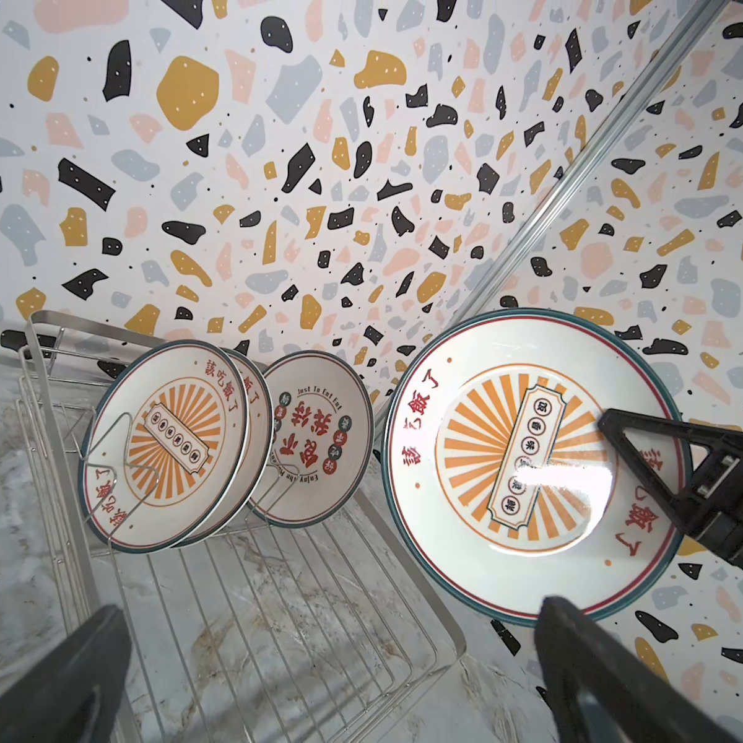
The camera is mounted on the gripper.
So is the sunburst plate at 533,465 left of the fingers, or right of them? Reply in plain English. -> To reach the sunburst plate at 533,465, the hand has to go right.
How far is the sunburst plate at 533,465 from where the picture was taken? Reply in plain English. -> The camera sees the sunburst plate at 533,465 at a depth of 11.4 in.
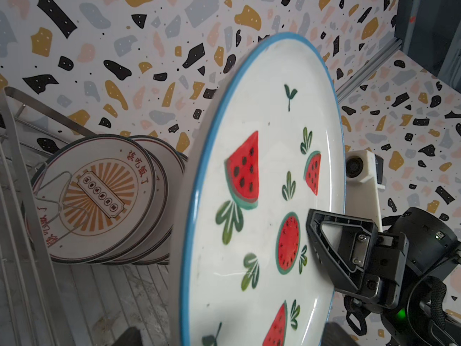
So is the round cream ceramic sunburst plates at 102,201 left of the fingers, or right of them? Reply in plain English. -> To reach the round cream ceramic sunburst plates at 102,201, the hand has to go left.
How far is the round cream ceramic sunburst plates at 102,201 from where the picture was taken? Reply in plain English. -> The camera sees the round cream ceramic sunburst plates at 102,201 at a depth of 12.8 in.
